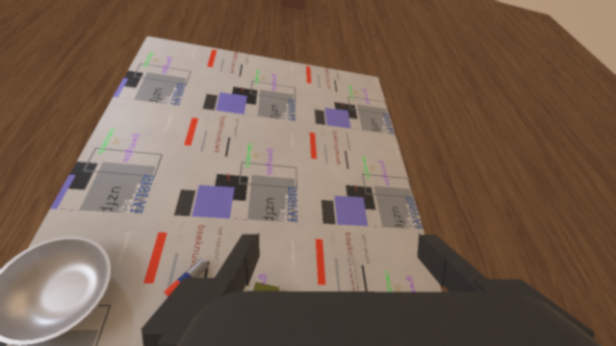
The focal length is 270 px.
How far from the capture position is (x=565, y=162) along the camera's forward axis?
2100 millimetres

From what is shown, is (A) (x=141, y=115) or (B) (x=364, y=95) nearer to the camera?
(A) (x=141, y=115)

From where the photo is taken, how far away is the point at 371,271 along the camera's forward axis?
1.198 ft

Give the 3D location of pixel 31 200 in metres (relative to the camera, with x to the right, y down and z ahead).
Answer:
(-1.149, 0.114, 1.104)

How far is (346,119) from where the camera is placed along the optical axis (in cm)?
53.0

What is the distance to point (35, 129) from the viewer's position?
1284 millimetres

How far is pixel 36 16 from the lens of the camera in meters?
1.717

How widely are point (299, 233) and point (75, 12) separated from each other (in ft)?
8.075

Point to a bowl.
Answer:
(51, 288)

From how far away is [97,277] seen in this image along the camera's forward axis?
28.8cm

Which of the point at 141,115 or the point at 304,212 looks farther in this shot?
the point at 141,115

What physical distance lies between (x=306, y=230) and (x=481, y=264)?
56.64 inches

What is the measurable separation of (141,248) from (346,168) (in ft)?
1.041

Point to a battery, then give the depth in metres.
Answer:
(190, 272), 0.303 metres

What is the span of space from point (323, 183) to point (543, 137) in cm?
267.4

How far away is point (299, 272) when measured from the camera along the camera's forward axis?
0.343 m

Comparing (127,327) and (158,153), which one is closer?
(127,327)

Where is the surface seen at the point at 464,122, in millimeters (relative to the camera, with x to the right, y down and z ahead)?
(1239, -400, 2106)

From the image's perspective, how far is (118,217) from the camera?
0.333m
